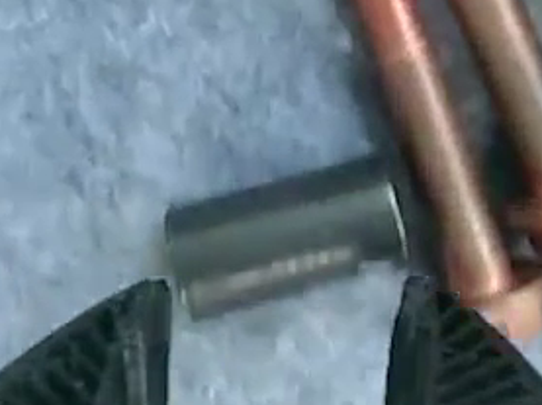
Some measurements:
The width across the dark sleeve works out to 0.7 inches.
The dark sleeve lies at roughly 5.3 inches from the camera.
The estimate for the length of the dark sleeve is 1.5 inches.
